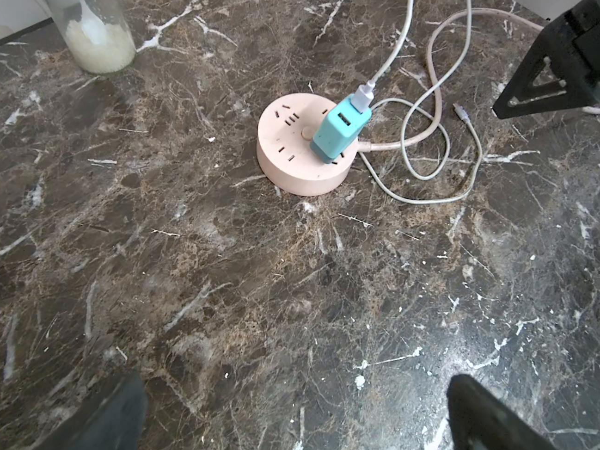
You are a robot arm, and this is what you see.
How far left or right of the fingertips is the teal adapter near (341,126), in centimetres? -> 3.9cm to the right
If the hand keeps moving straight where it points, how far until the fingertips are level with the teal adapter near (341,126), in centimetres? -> About 19.1cm
